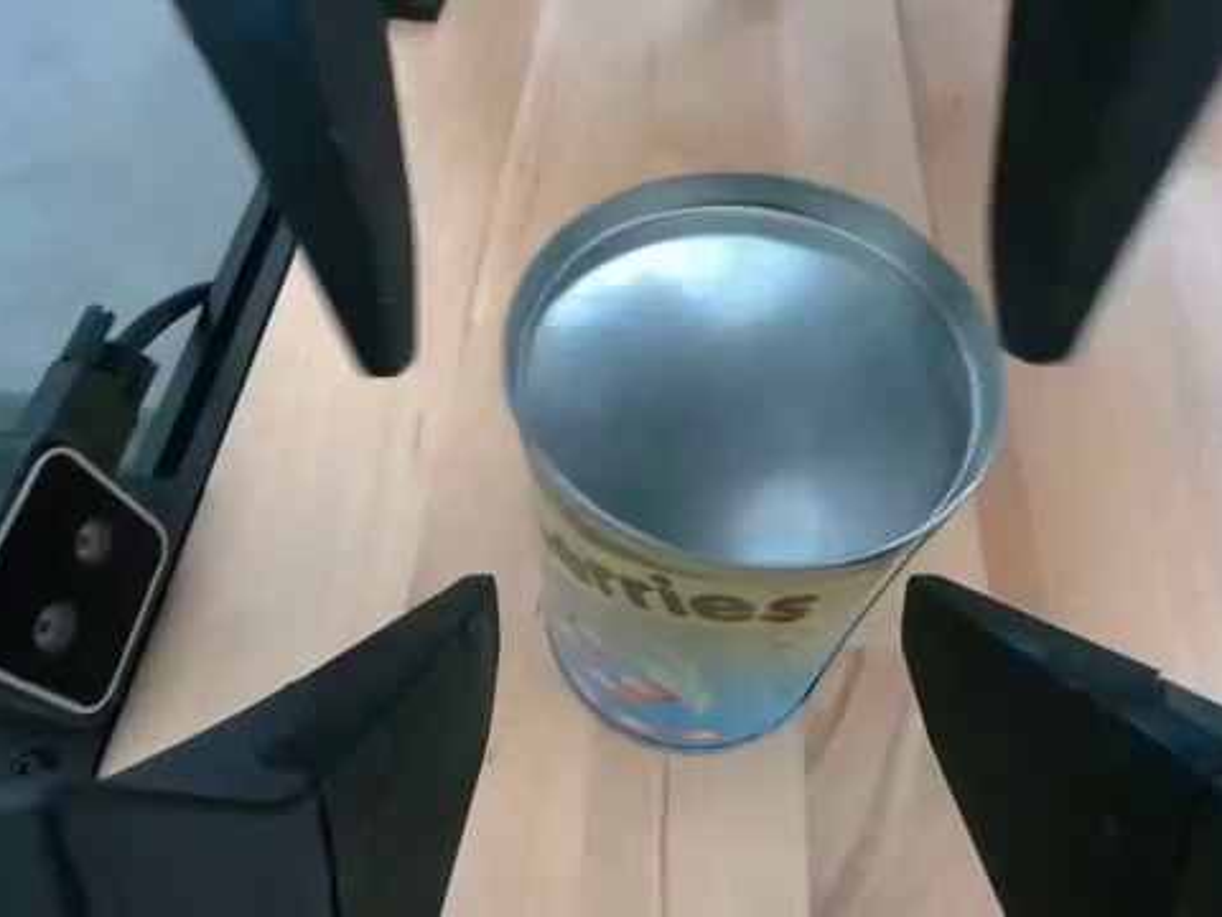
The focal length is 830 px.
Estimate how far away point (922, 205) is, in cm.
26.8
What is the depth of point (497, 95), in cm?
29.1
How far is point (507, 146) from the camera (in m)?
0.28
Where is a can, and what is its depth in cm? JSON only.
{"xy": [757, 368], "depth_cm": 10.0}
